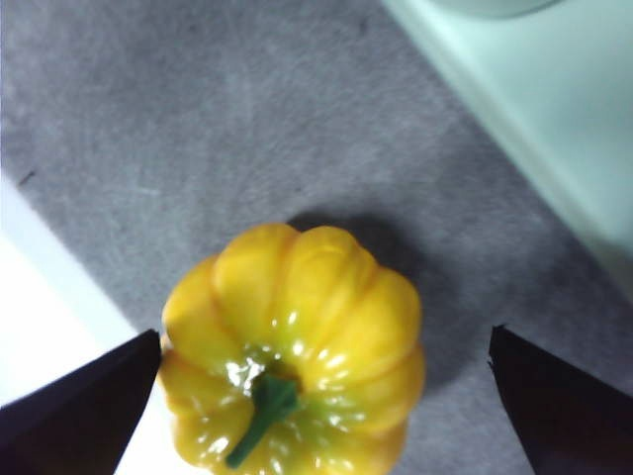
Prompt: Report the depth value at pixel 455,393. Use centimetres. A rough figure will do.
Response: about 17 centimetres

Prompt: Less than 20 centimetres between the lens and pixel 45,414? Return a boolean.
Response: true

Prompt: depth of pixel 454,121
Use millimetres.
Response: about 154 millimetres

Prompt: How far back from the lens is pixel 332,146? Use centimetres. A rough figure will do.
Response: about 16 centimetres

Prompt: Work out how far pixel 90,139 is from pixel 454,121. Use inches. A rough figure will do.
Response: about 5 inches

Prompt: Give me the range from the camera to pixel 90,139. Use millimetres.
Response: about 174 millimetres

